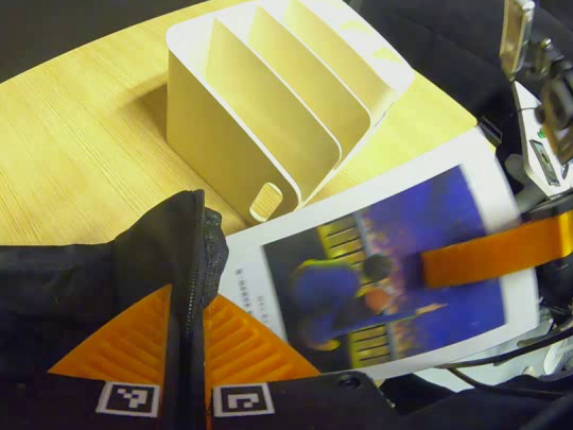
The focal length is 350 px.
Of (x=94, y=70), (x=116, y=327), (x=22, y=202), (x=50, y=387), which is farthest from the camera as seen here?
(x=94, y=70)

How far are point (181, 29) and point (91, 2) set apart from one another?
0.262 meters

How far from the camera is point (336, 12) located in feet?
1.604

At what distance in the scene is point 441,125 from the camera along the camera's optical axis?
735 mm

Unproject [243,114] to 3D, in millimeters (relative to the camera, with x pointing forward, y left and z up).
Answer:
(425, 53, 150)

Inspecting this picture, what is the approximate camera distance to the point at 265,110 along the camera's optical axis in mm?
396

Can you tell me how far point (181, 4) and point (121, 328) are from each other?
0.746 m

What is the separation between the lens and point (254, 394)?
0.252 ft

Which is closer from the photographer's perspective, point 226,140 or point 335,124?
point 226,140

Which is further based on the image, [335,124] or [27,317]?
[335,124]

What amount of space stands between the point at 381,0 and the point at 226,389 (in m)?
1.451

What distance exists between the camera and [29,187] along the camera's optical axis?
0.354 meters

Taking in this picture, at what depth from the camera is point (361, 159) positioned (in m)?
0.585

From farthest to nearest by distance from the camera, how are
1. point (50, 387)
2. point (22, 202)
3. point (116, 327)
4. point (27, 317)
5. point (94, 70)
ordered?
point (94, 70)
point (22, 202)
point (27, 317)
point (116, 327)
point (50, 387)

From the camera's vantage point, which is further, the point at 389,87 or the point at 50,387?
the point at 389,87

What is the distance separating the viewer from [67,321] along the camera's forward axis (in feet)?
0.893

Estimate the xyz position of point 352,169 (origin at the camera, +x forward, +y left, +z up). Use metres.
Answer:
(0.568, -0.115, 0.082)

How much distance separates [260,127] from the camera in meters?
0.425

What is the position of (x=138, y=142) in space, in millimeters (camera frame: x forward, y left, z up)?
(441, 211, 116)

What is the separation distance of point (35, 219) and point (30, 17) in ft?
1.173

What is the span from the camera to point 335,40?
0.466 m

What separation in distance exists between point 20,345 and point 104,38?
0.613m

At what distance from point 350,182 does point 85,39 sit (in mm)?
559
